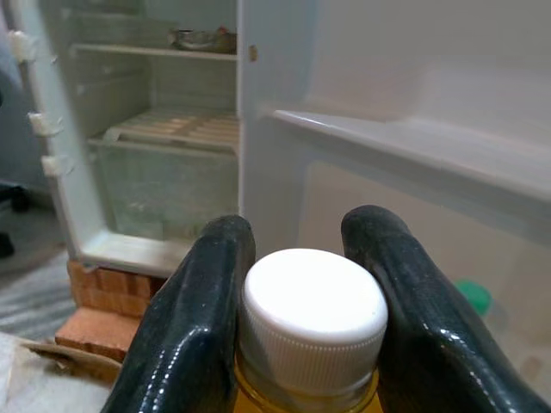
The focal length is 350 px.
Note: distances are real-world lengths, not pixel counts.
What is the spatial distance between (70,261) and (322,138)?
694 mm

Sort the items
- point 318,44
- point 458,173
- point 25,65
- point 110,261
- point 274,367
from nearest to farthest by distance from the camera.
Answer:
point 274,367 → point 458,173 → point 318,44 → point 25,65 → point 110,261

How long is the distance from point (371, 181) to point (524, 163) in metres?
0.127

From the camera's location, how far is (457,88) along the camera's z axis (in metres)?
0.289

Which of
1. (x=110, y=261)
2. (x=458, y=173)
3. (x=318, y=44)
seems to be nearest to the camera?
(x=458, y=173)

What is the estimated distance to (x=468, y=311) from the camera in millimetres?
59

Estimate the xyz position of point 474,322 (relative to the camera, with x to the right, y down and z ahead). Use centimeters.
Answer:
(3.3, 2.0, 5.8)

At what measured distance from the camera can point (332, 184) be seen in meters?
0.397

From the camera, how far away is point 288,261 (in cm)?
7.5

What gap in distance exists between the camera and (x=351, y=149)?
0.325 meters

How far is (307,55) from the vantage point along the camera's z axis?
385 mm

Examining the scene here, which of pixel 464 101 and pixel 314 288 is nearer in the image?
pixel 314 288

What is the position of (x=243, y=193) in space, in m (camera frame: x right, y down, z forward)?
(-0.039, -0.011, 0.426)

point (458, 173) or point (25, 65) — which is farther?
point (25, 65)

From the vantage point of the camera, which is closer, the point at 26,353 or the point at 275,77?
the point at 275,77

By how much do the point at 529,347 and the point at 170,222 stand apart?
26.14 inches

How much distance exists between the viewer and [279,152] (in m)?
0.406

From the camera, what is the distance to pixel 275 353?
2.43 inches

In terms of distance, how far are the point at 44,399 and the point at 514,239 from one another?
88.5cm

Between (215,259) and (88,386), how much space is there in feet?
2.848

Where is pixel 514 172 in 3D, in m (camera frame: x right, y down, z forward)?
(0.163, -0.020, 0.237)

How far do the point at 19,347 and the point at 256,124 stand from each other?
2.741 feet

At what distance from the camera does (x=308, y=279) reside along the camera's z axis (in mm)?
70
